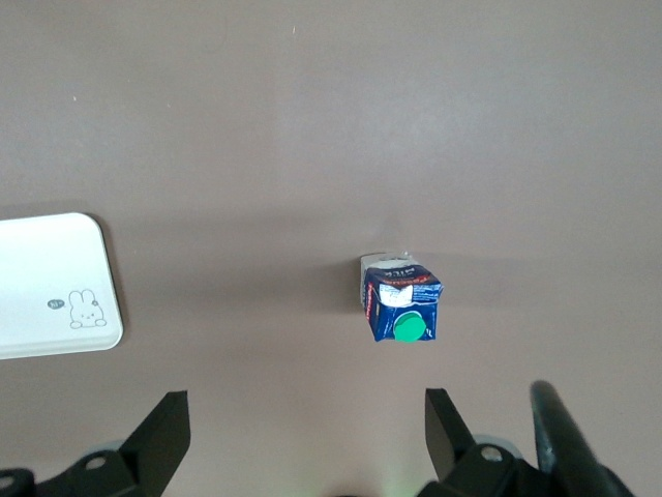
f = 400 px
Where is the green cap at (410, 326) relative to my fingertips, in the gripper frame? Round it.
right by 9 cm, down by 5 cm, forward by 25 cm
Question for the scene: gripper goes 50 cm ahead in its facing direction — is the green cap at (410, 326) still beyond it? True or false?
false
